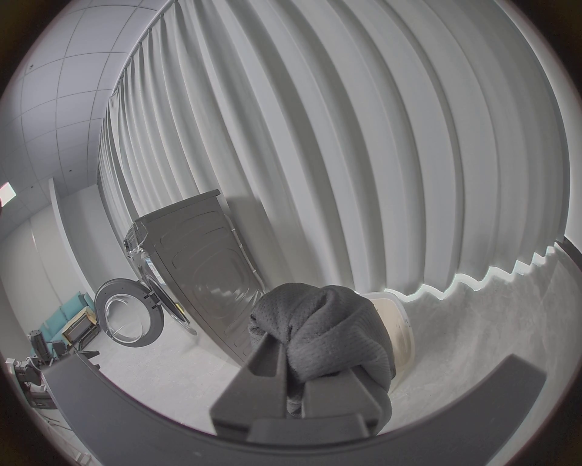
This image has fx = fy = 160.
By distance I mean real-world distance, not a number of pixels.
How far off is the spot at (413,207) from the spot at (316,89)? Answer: approximately 23.9 in
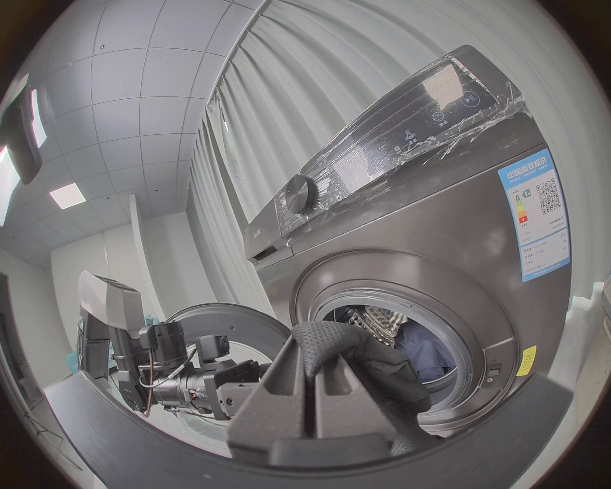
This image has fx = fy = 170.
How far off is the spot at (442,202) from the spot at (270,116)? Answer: approximately 50.6 in
